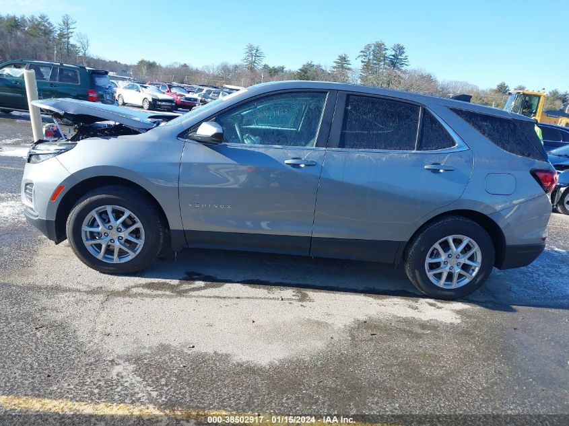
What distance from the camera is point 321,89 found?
3752 mm

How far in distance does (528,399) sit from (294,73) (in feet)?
123

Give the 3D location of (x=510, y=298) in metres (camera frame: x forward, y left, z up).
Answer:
(4.14, -2.24, -0.85)

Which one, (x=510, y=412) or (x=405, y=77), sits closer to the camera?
(x=510, y=412)

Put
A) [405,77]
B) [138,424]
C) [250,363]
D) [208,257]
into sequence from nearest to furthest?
[138,424], [250,363], [208,257], [405,77]

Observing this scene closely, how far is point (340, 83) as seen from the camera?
382 centimetres

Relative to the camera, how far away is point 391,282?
4242 mm

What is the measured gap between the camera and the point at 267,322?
10.7ft

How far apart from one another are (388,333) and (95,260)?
8.61ft

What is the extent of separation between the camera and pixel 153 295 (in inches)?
139

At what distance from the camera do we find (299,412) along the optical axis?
92.8 inches

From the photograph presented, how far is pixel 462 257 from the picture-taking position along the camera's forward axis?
385 centimetres

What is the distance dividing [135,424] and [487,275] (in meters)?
3.24

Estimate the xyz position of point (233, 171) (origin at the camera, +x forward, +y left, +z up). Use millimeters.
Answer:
(3584, 439, 358)

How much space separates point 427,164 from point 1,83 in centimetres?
1631

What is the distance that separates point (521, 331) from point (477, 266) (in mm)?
645

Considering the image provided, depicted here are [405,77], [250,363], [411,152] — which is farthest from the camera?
[405,77]

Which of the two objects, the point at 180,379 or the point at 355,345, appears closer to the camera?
the point at 180,379

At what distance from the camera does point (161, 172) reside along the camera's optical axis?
359cm

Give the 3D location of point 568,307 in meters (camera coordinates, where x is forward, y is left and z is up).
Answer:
(4.04, -2.74, -0.91)

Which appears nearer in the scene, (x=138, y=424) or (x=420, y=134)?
(x=138, y=424)

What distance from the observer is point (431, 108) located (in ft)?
12.5

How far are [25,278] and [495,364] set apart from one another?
3863mm
